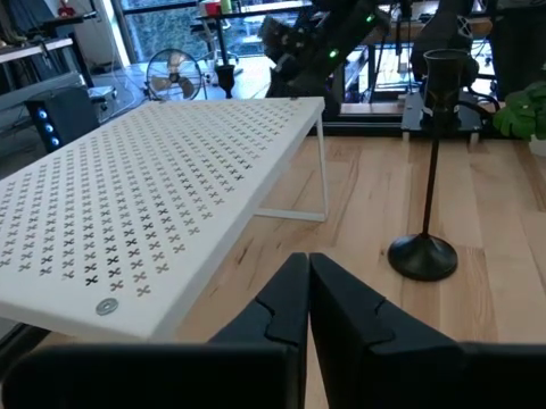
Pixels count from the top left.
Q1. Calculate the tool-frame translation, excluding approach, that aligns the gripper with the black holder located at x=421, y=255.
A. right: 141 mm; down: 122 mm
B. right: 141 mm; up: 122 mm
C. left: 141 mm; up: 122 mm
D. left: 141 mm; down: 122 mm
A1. A.

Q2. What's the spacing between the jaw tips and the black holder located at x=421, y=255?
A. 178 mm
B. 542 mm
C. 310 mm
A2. C.

